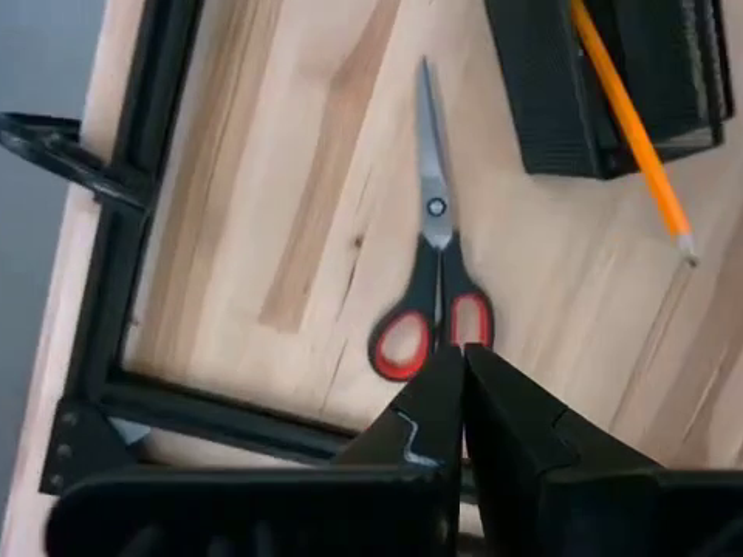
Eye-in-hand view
Q1. From the camera's angle, does the orange-handled scissors at (437, 269) head right if it's pushed away from the pencil at (632, 141)?
A1. No

Q2. If the pencil at (632, 141) stays put and the orange-handled scissors at (437, 269) is nudged so they separate, which way is the orange-handled scissors at (437, 269) nudged, left or right, as the camera sees it?
A2. Left

Q3. If the image gets a direction arrow showing which way the black frame rail at (160, 112) must move to reach the gripper, does it point left or right?
A3. Right

Q4. If the camera rolled a full turn around its lens axis, which side of the image would the black frame rail at (160, 112) be on, left or right?
A4. Left

Q5. When a scanner sweeps this picture from top to bottom, does it reach the orange-handled scissors at (437, 269) later than the pencil at (632, 141)?
A5. Yes

